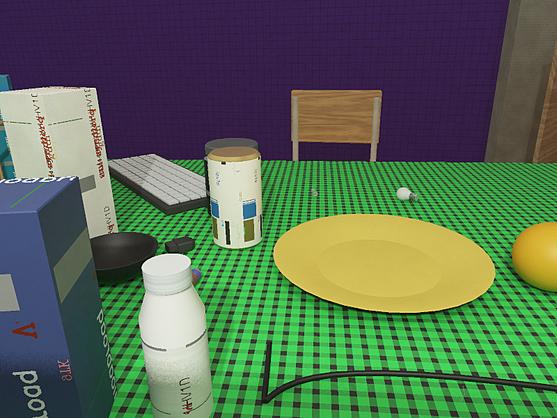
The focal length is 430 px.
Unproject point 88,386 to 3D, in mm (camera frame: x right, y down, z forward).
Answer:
(-118, 110, 268)

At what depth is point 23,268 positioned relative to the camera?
0.727 ft

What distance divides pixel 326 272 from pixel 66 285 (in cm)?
30.3

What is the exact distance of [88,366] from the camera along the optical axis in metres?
0.270

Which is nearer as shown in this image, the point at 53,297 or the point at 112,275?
the point at 53,297

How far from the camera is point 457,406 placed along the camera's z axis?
0.311m

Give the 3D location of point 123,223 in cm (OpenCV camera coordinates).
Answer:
(-23.1, 2.1, 64.5)

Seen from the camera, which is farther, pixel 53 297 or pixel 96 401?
pixel 96 401

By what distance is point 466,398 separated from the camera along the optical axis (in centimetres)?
31.8

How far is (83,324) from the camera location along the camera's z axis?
0.266 metres

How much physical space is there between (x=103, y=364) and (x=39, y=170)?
0.280 m

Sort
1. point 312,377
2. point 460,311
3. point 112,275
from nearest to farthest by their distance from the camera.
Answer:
point 312,377
point 460,311
point 112,275

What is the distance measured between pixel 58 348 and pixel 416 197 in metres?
0.582

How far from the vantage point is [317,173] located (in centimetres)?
87.9

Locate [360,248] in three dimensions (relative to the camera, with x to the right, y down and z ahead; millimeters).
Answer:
(103, 50, 545)

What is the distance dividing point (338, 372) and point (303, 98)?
1837 millimetres

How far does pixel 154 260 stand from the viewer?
276 mm

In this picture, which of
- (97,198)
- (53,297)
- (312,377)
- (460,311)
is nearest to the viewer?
(53,297)

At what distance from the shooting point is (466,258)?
494 mm

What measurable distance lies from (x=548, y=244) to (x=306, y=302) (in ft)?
0.802

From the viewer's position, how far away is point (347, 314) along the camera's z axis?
419 mm

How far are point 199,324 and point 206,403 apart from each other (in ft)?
0.211
